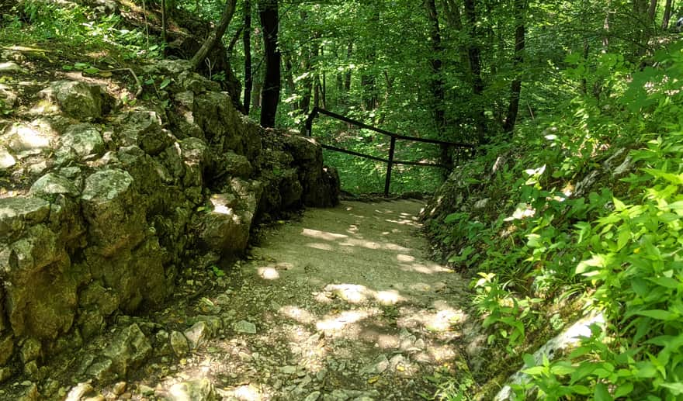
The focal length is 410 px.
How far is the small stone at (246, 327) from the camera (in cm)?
258.0
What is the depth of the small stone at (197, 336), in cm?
241.8
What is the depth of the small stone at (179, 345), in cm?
231.6
